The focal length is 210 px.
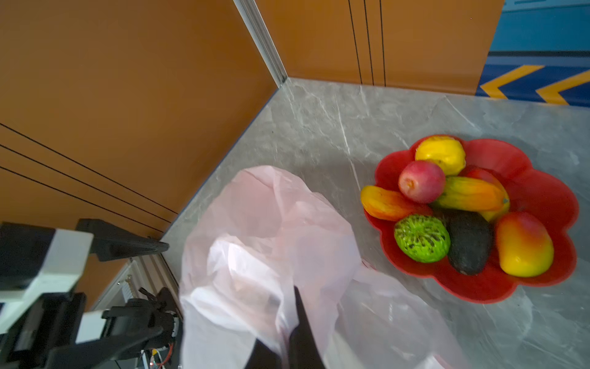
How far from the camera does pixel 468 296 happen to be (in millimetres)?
263

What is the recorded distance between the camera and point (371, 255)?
0.38m

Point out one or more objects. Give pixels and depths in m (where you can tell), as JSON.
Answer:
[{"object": "glossy toy fruits", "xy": [463, 200], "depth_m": 0.301}, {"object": "red scalloped dish", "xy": [543, 192]}]

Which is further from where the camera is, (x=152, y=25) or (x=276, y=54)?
(x=276, y=54)

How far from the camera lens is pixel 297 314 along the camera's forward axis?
7.5cm

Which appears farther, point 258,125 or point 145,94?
point 258,125

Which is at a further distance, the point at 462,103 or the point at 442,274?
the point at 462,103

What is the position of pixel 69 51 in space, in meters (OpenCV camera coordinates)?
(-0.465, -0.254, 0.440)

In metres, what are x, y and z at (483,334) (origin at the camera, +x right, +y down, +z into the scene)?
(0.261, 0.194, 0.276)

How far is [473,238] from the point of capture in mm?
288

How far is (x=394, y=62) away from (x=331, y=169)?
302 mm

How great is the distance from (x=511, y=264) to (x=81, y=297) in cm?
48.6

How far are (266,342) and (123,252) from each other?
0.25 metres

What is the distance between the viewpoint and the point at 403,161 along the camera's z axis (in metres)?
0.40

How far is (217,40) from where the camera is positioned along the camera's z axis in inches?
24.97

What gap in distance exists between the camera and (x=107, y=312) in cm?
37.5

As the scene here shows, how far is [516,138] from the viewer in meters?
0.37

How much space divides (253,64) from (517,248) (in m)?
0.79
